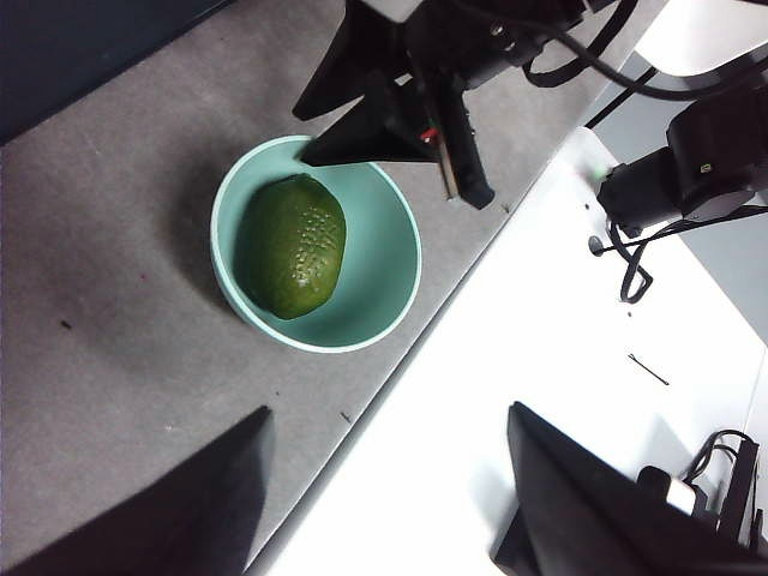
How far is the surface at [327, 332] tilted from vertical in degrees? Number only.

25

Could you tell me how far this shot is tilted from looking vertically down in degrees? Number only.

32

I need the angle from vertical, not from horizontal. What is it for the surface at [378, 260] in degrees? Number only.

26

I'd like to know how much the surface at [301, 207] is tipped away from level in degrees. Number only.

19

